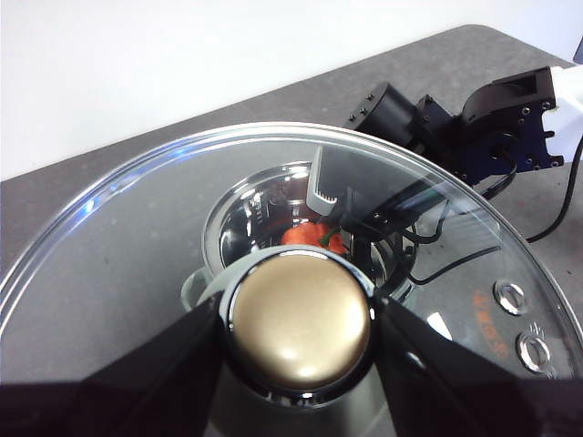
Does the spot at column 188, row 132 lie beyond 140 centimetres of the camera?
no
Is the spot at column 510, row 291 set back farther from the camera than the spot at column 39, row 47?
no
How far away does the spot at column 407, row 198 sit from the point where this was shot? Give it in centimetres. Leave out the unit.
23.9
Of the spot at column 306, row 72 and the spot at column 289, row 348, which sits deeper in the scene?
spot at column 306, row 72
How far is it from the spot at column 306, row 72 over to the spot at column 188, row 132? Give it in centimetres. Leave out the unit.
31.6
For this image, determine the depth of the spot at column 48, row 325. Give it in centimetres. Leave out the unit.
17.5
